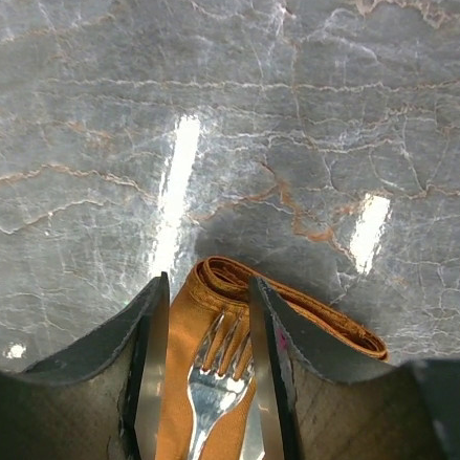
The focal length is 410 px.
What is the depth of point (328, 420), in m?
0.051
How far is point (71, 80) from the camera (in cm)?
16.4
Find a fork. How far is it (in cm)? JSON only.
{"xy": [214, 393], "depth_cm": 17.0}
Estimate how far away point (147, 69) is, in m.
0.158
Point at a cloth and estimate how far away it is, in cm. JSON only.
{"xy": [214, 288], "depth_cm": 15.9}
